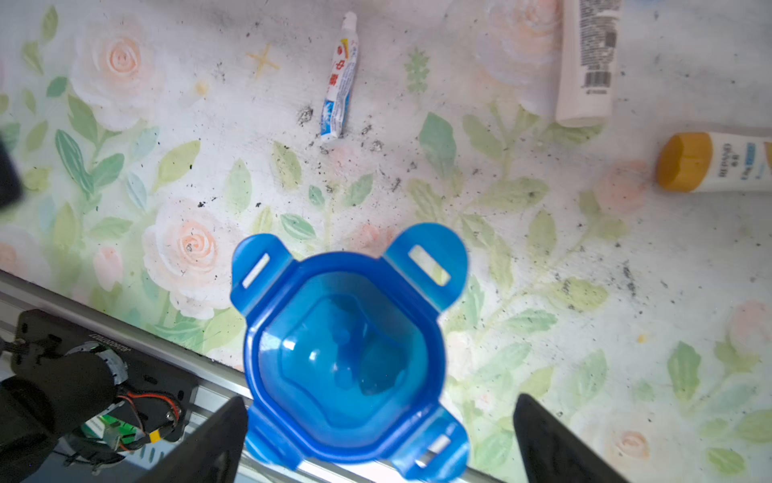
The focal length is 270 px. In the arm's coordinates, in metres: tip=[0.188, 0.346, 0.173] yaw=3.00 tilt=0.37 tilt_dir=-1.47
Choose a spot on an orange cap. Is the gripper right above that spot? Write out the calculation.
Orange cap: at (687, 151)
Going straight down, the gripper lands at: (396, 290)
Offset right in the image ≈ 0.223 m
Offset up in the image ≈ 0.114 m
Image right, in the arm's axes = (cos(yaw), sin(yaw)) = (cos(3.00), sin(3.00)) = (-0.990, 0.141)
Image up, in the arm's axes = (-sin(yaw), cos(yaw)) = (-0.141, -0.990)
Move = offset right · image right + offset up · image up = 0.223 · (-0.990, 0.141) + 0.114 · (-0.141, -0.990) = (-0.237, -0.081) m
New position = tip + move = (0.188, 0.346) + (-0.237, -0.081) = (-0.049, 0.265) m
Length of the move = √((-0.237)² + (-0.081)²) = 0.250 m
Lined up (within 0.02 m)? 0.250 ≥ 0.02, so no
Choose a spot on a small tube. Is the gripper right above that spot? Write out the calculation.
Small tube: at (591, 17)
Going straight down, the gripper lands at: (396, 290)
Offset right in the image ≈ 0.145 m
Offset up in the image ≈ 0.207 m
Image right, in the arm's axes = (cos(yaw), sin(yaw)) = (cos(3.00), sin(3.00)) = (-0.990, 0.141)
Image up, in the arm's axes = (-sin(yaw), cos(yaw)) = (-0.141, -0.990)
Move = offset right · image right + offset up · image up = 0.145 · (-0.990, 0.141) + 0.207 · (-0.141, -0.990) = (-0.173, -0.184) m
New position = tip + move = (0.188, 0.346) + (-0.173, -0.184) = (0.015, 0.162) m
Length of the move = √((-0.173)² + (-0.184)²) = 0.253 m
Lined up (within 0.02 m)? 0.253 ≥ 0.02, so no
